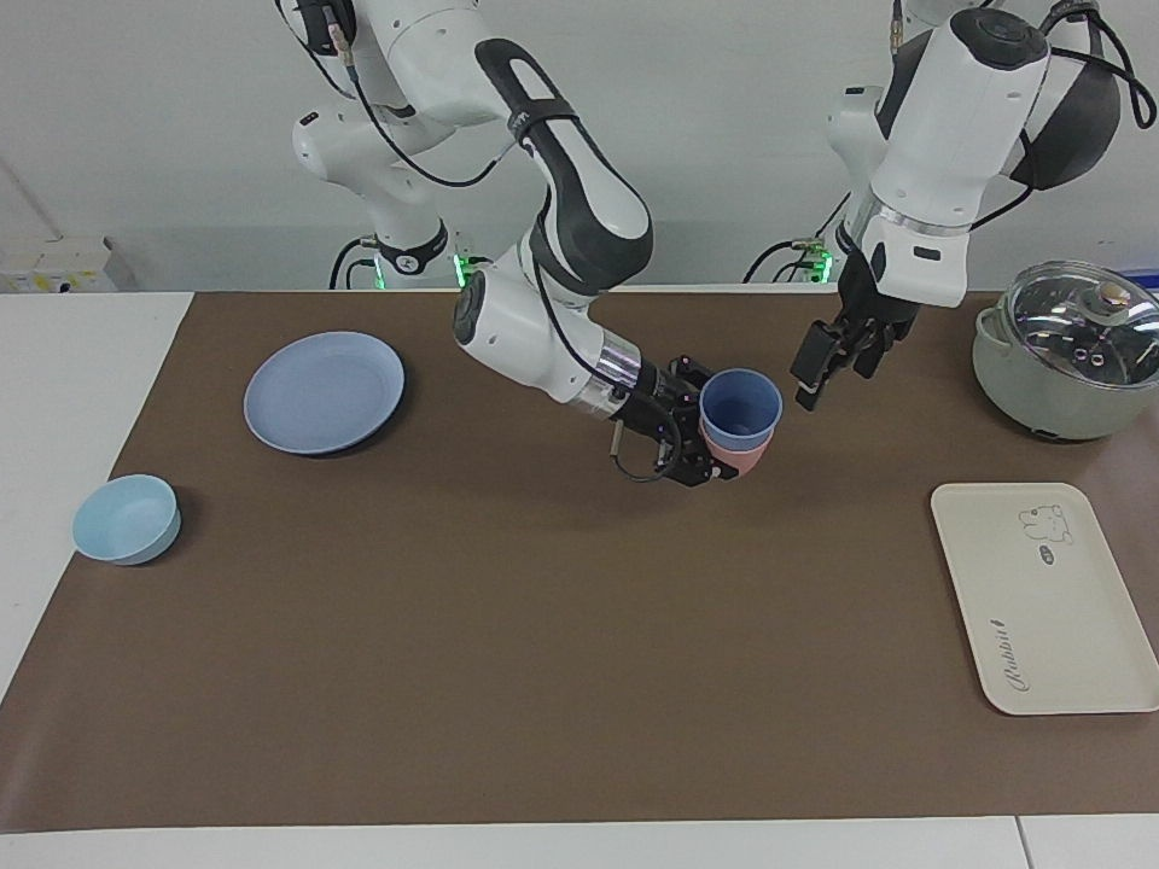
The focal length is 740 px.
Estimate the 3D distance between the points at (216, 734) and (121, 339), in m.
0.685
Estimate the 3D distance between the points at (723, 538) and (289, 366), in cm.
70.1
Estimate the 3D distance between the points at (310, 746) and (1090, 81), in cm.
97.5
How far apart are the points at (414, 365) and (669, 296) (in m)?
0.428
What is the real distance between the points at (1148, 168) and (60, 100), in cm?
249.5
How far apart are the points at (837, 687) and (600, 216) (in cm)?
59.7
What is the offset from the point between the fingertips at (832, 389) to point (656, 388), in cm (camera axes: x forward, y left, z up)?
1.4, 17.7, 0.2
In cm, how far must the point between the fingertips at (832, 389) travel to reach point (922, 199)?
23.0
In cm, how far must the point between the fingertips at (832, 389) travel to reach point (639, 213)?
25.8
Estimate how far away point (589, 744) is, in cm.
82.8
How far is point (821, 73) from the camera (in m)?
1.596
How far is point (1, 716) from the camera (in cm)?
82.8
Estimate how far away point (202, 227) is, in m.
1.846
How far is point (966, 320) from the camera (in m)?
1.208
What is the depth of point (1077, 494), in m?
1.021
